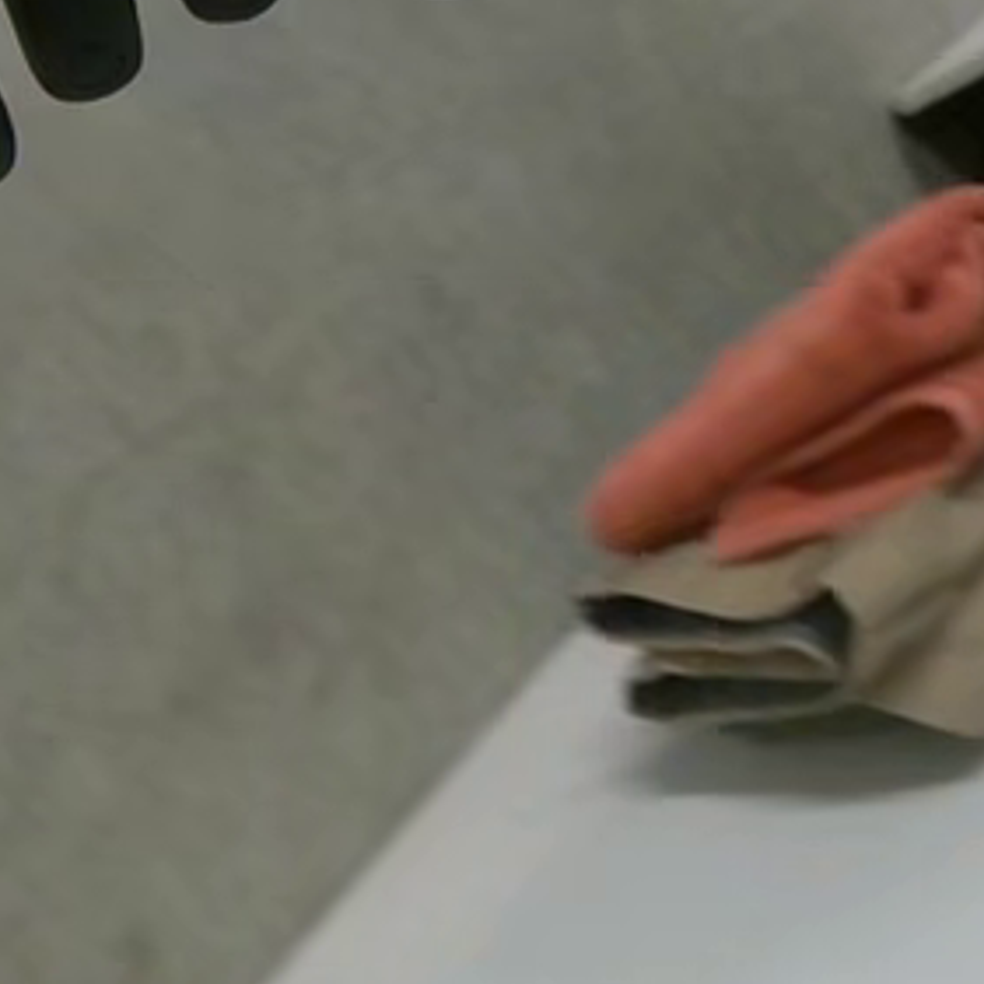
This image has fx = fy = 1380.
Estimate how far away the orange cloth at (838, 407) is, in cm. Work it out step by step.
Physical size ≈ 10.0 cm
Edges: (768, 322), (908, 492)
Apparent size = √((908 − 768)² + (492 − 322)²) = 220 px
Depth = focal length × physical size / apparent size = 1380 × 10.0 / 220 = 62.7 cm
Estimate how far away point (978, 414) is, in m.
0.554
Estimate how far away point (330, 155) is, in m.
1.044
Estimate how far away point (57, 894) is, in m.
0.736
